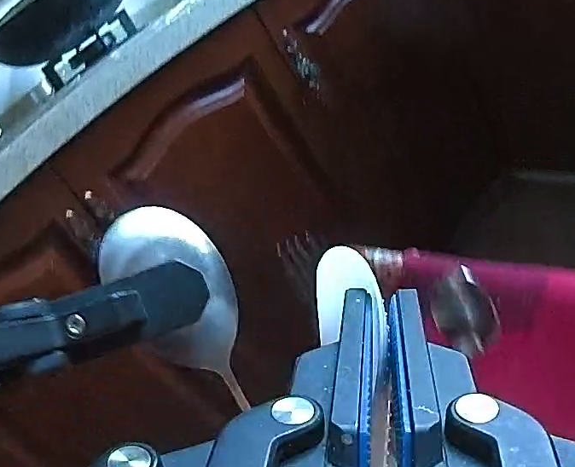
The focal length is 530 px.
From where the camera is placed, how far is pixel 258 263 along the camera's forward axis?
2.857 ft

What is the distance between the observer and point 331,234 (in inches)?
37.40

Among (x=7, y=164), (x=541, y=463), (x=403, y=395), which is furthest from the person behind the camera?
(x=7, y=164)

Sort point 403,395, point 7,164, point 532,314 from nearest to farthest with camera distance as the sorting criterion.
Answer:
point 403,395, point 532,314, point 7,164

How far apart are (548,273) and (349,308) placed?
26.6 cm

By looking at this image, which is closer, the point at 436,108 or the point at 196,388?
the point at 196,388

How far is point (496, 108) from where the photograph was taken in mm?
1088

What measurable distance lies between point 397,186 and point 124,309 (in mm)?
940

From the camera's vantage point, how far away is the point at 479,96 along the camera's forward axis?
1105mm

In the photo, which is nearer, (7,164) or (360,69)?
(7,164)

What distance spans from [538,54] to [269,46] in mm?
529

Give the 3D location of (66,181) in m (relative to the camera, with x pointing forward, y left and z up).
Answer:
(0.672, 0.302, 0.063)

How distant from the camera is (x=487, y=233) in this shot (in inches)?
45.14

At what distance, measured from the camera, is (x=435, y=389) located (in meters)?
0.087

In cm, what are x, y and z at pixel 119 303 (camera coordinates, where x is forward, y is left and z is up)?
(13.4, 4.5, -1.9)

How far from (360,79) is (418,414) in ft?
2.983

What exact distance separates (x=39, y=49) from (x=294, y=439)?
0.909m

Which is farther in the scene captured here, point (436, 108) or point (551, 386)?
point (436, 108)

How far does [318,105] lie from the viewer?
88.3 centimetres

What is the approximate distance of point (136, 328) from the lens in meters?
0.138

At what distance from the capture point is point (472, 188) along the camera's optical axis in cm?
117.7

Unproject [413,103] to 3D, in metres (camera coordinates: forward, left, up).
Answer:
(1.019, -0.252, 0.261)

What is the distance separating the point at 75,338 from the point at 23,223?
605 millimetres
